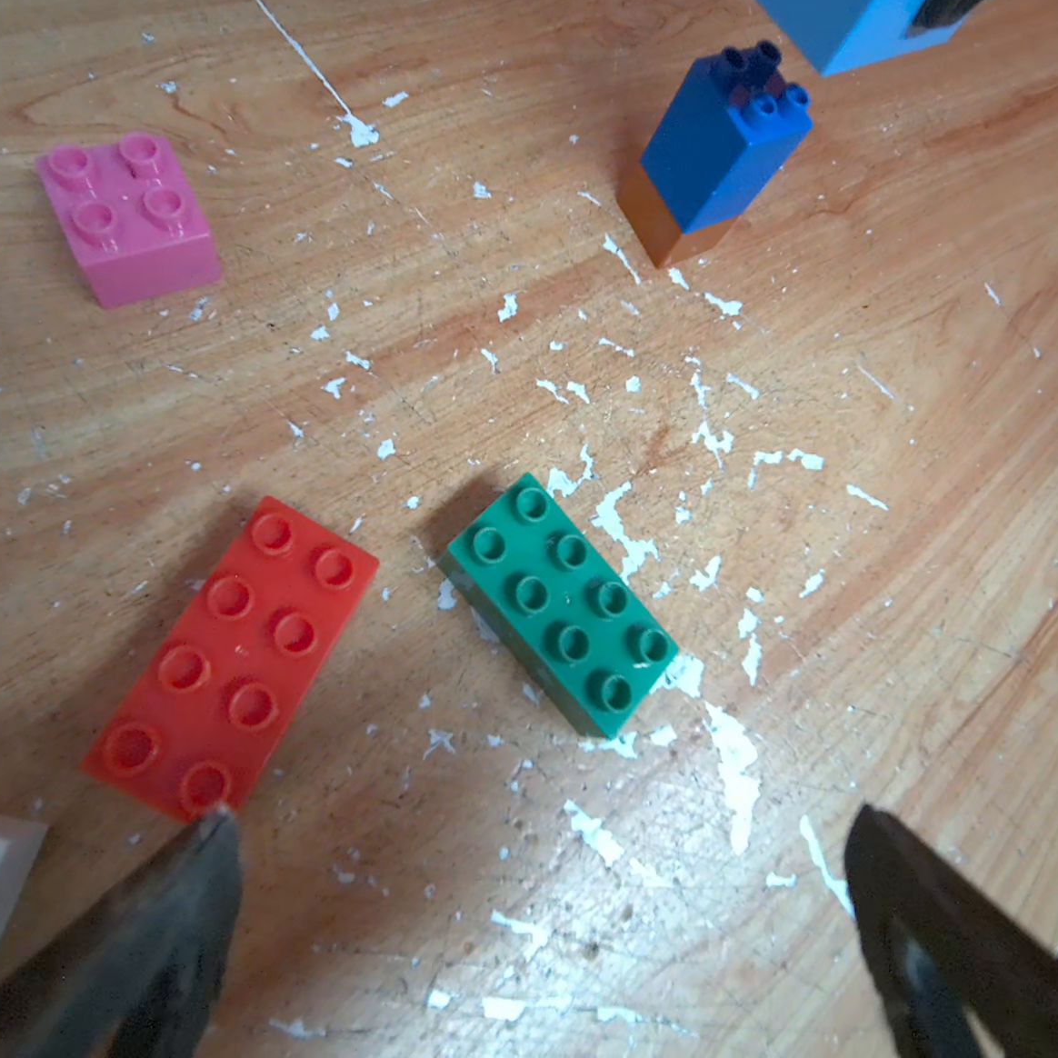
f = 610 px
Would a coin placed midway between the green brick at x=561, y=606 and the red brick at x=232, y=655 be on the left of the red brick at x=232, y=655 in the photo?
A) yes B) no
=> B
Suppose the green brick at x=561, y=606 slid a tiny bit right within the picture. Would its on-screen distance from the light blue brick at x=844, y=10 grow?
A) yes B) no
=> B
If this camera image were flipped horizontally twice, which side of the light blue brick at x=844, y=10 would the red brick at x=232, y=655 be on: left or right?
A) left B) right
=> A
Treating the picture as a map oriented with north at the top, which is further south: the red brick at x=232, y=655 or the light blue brick at x=844, y=10?
A) the light blue brick B) the red brick
=> B
Cropping in from just one edge, from which edge, top or bottom, would the light blue brick at x=844, y=10 survive longer than the green brick at x=561, y=606?
A) bottom B) top
=> A
